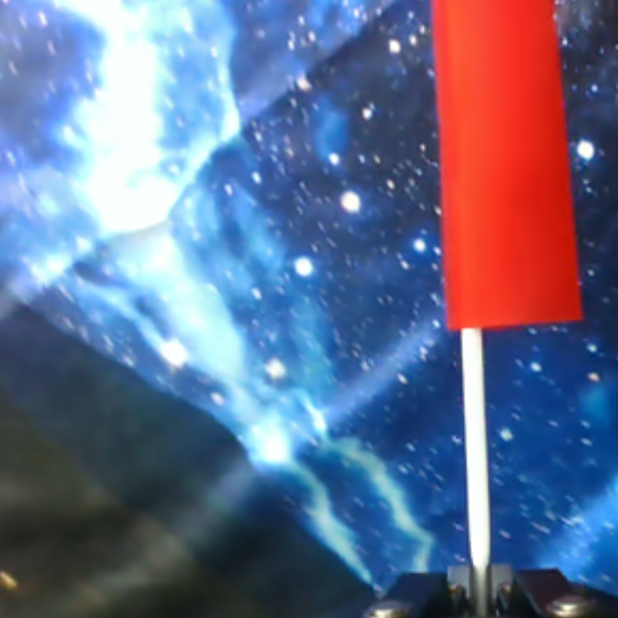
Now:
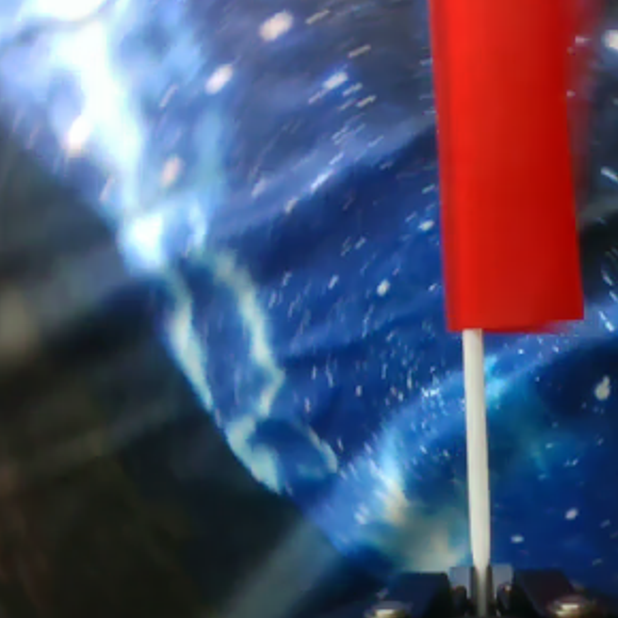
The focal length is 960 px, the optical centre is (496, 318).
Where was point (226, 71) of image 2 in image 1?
[312, 266]
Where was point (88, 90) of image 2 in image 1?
[180, 315]
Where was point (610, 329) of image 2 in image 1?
out of view
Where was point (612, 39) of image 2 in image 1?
out of view
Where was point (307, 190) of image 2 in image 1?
[419, 362]
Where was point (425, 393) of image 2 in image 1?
[572, 519]
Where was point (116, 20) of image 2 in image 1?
[188, 241]
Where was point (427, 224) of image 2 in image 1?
[541, 367]
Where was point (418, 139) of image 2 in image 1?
hidden
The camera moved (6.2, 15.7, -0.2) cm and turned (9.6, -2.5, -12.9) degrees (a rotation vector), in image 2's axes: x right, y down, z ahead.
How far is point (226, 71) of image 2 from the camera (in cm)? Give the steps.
Match in image 1: (312, 266)
Lens distortion: small
Without the rotation = (312, 266) rotated by (-9.6, 2.5, 12.9) degrees = (353, 391)
Parallax in y = 391 - 71 = 320 px
Pixels from centre = 391 - 318 = 73 px
Depth = (focal length · move down - pixels from centre · move ahead) / parallax = (960 · 15.7 - 73 · (-0.2)) / 320 = (15072 - (-14.6)) / 320 = 15086.6 / 320 = 47.1 cm
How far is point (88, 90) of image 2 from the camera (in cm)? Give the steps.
Match in image 1: (180, 315)
Lens distortion: small
Without the rotation = (180, 315) rotated by (-9.6, 2.5, 12.9) degrees = (214, 409)
Parallax in y = 409 - 90 = 319 px
Pixels from centre = 409 - 318 = 91 px
Depth = (focal length · move down - pixels from centre · move ahead) / parallax = (960 · 15.7 - 91 · (-0.2)) / 319 = (15072 - (-18.2)) / 319 = 15090.2 / 319 = 47.3 cm
